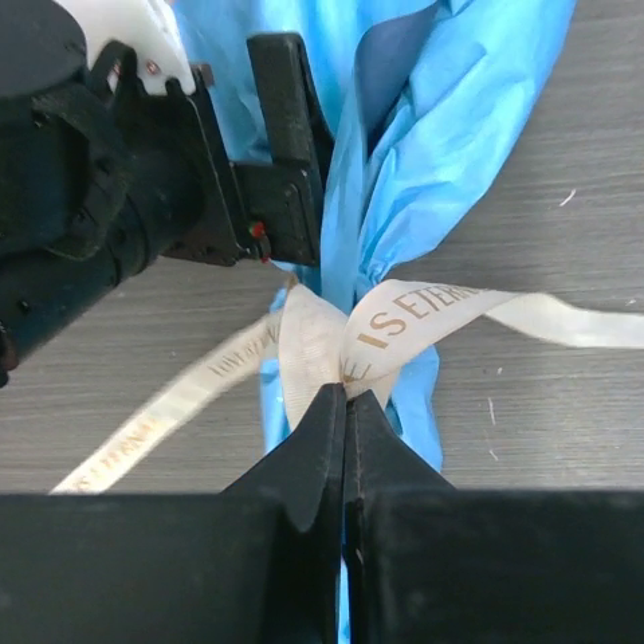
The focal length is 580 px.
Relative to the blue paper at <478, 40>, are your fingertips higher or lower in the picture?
lower
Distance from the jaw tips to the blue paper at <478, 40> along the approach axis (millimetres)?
188
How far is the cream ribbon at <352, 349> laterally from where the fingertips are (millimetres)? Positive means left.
-2
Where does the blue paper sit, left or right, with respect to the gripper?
right
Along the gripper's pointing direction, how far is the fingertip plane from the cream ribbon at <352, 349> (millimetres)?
15
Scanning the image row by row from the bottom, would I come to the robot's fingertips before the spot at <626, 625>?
no
